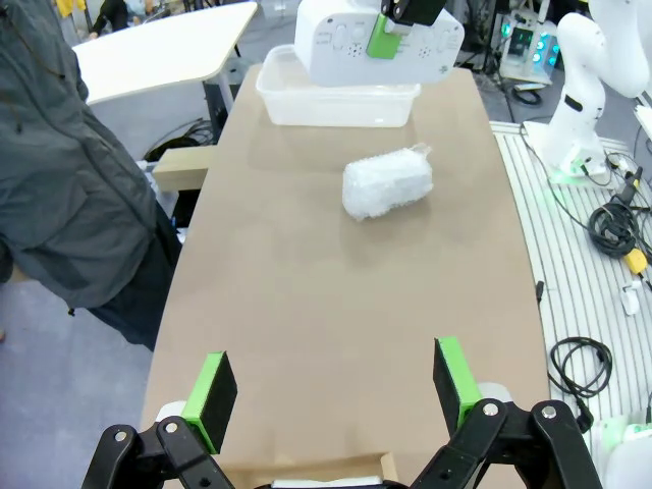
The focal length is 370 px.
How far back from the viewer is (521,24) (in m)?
2.074

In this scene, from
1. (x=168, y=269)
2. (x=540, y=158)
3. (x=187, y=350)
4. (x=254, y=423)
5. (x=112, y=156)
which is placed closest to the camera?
(x=254, y=423)

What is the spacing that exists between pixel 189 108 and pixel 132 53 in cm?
130.6

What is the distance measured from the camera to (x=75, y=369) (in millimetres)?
1374

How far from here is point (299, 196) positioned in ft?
2.165

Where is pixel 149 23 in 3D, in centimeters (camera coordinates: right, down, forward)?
(-76.2, -96.4, 123.6)

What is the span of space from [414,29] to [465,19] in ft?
9.393

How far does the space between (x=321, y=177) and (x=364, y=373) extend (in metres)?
0.364

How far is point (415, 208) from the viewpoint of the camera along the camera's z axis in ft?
2.084

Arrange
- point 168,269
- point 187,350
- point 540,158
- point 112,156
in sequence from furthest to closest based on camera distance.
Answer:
1. point 540,158
2. point 168,269
3. point 112,156
4. point 187,350

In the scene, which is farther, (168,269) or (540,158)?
(540,158)

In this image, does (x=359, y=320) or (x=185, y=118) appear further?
(x=185, y=118)

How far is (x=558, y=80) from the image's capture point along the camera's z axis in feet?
7.902

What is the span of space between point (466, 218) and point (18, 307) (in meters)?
2.230

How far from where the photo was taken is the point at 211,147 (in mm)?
1721

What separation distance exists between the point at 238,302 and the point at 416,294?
27.2 centimetres

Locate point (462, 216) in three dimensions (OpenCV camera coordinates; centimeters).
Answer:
(23.5, -6.0, 62.2)

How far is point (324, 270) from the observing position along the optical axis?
58.0 centimetres

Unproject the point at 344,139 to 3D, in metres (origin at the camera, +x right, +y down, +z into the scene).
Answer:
(0.033, -0.228, 0.734)

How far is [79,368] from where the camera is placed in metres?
1.379

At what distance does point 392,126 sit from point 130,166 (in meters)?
0.557

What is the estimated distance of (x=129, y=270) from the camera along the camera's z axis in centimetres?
68.6

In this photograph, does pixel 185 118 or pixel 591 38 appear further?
pixel 185 118
